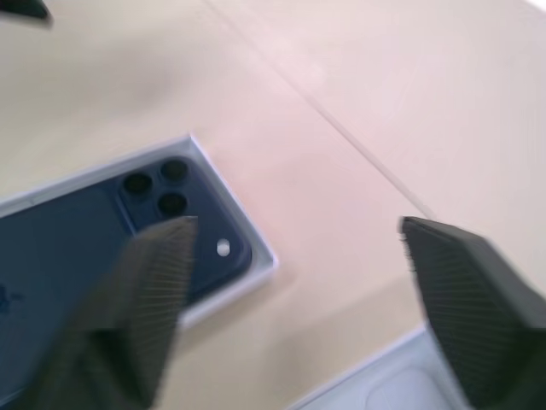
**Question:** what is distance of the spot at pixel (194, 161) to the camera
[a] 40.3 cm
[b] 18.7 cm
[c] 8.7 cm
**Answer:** b

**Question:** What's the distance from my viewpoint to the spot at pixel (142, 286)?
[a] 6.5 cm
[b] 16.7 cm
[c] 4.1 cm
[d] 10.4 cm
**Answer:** a

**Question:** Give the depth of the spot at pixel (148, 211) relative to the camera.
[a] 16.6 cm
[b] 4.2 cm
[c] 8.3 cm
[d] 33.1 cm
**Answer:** a

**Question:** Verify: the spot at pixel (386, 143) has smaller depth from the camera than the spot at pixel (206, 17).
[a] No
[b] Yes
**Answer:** b

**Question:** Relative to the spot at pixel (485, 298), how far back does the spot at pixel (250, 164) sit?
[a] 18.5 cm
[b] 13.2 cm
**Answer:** b

